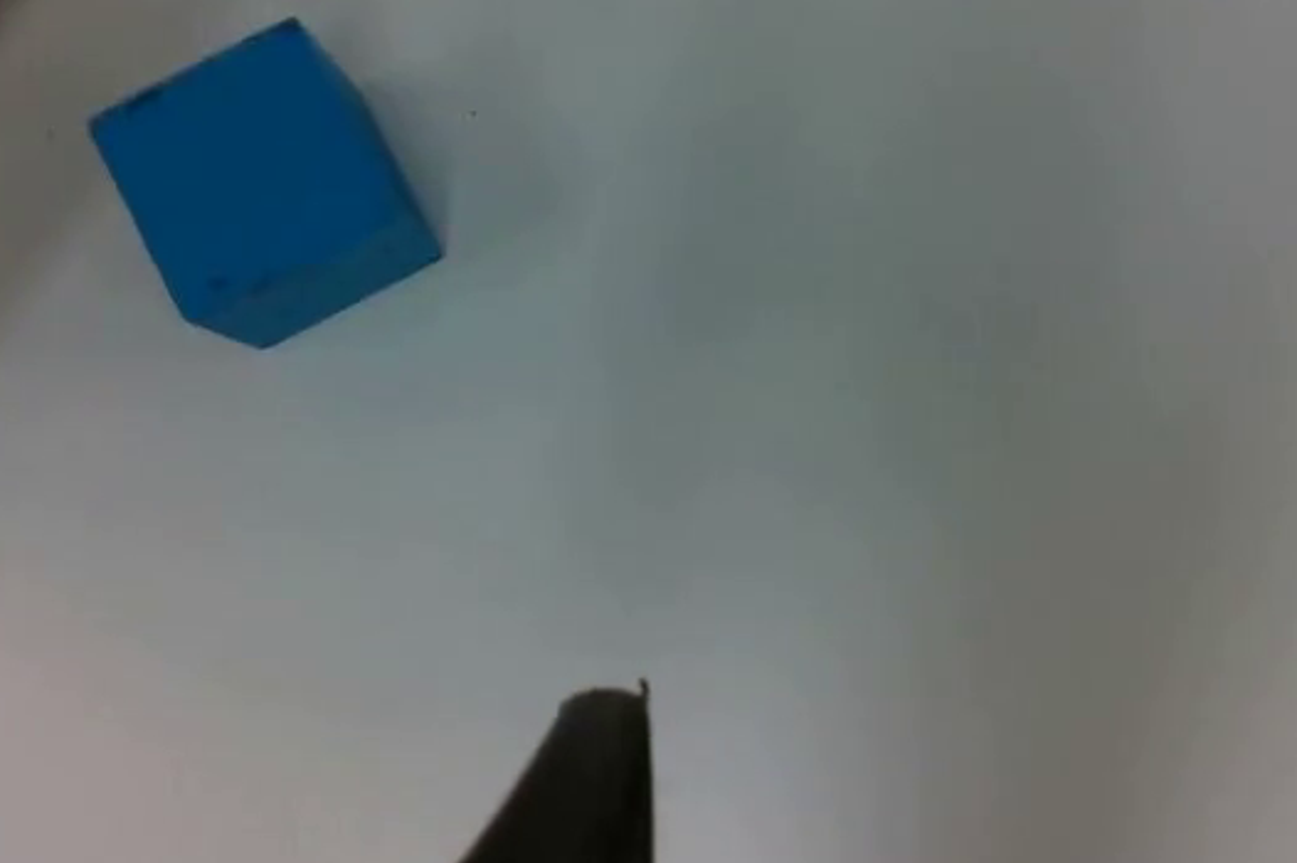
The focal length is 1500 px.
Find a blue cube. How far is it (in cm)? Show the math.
Position in the image: (267, 196)
Opposite edges: (198, 65), (328, 314)
Size in pixels = sqrt((328 - 198)**2 + (314 - 65)**2) = 281 px
Real size ~ 6.1 cm
Depth = focal length * real size / size in pixels = 1500 * 6.1 / 281 = 32.6 cm
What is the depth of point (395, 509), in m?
0.352
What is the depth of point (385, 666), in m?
0.347
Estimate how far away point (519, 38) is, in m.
0.366
